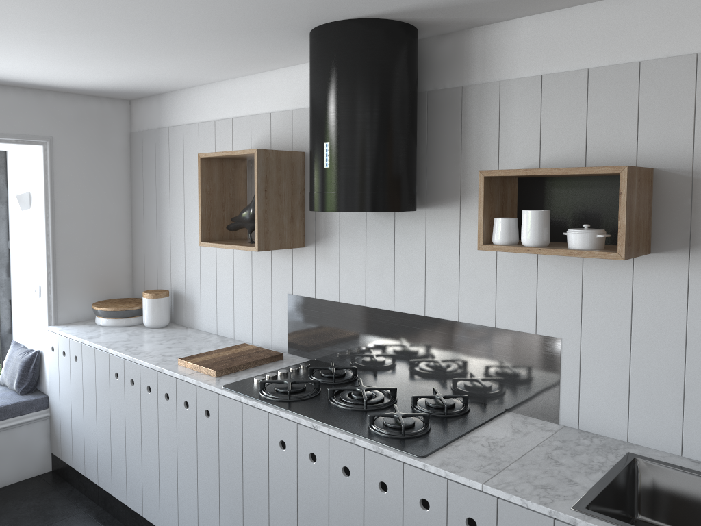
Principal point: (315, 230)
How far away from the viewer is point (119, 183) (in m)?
3.92

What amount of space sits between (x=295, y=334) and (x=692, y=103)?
6.24ft

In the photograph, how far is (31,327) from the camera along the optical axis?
12.5 feet

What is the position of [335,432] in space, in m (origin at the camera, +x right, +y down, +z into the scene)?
(0.07, 0.67, 2.02)

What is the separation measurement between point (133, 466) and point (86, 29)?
2.04m

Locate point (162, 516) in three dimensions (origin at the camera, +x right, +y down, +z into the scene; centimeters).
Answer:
(-71, 132, 281)

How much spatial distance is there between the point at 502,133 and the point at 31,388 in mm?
3123

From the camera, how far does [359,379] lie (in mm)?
2419

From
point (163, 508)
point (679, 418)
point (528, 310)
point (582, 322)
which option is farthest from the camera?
point (163, 508)

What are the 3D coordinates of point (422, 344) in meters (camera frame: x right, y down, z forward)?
(0.43, 0.46, 2.44)

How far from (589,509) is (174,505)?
1869mm

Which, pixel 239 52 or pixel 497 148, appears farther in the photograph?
pixel 239 52

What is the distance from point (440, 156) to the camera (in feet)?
7.70

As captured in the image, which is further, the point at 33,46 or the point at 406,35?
the point at 33,46

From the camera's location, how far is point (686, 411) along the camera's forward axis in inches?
71.0

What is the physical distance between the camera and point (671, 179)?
5.91 ft

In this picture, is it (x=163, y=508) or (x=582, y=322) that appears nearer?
(x=582, y=322)

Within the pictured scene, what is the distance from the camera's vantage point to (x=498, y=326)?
2.21 metres

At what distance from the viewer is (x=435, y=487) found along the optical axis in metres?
1.75

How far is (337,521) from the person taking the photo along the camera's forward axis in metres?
2.03

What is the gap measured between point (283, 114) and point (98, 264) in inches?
67.1

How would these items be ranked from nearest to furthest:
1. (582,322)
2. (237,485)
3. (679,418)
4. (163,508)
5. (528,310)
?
(679,418) → (582,322) → (528,310) → (237,485) → (163,508)

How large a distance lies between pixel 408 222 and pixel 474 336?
519 millimetres
